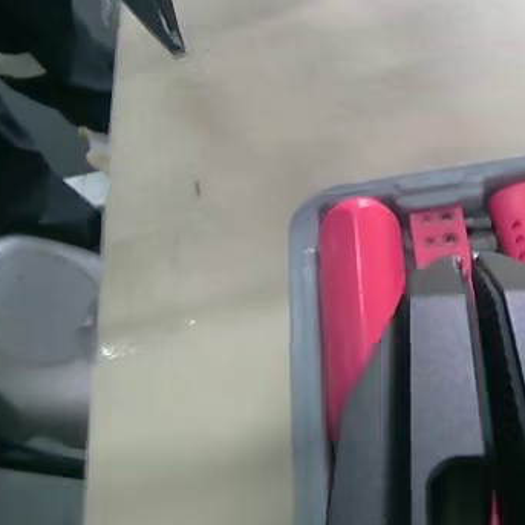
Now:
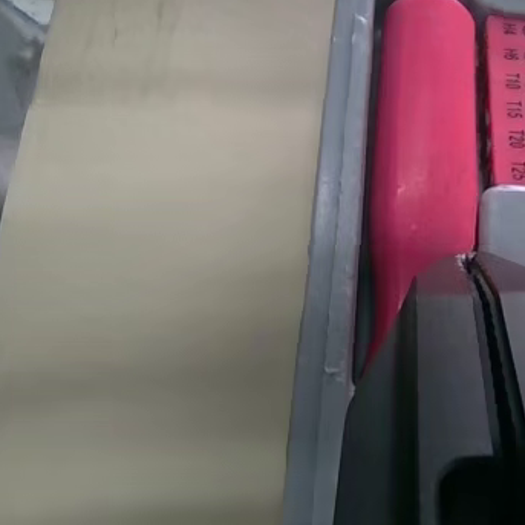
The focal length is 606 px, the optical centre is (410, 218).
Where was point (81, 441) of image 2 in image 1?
out of view
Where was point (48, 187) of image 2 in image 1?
[114, 423]
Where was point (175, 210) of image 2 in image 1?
[204, 422]
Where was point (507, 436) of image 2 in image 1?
on the gripper
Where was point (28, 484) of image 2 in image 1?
out of view
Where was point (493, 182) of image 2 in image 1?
hidden
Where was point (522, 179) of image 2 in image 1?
hidden
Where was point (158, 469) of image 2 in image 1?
out of view
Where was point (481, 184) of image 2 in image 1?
hidden
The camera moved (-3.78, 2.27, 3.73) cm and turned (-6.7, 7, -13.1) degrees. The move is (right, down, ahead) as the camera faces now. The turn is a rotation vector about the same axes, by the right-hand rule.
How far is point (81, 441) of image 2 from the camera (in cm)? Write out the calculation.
Match in image 1: out of view, so can't triangulate
Depth ~ 10.4 cm
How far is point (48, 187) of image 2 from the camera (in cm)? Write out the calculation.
Match in image 1: (114, 423)
Lens distortion: too large to triangulate
Depth ~ 12.5 cm
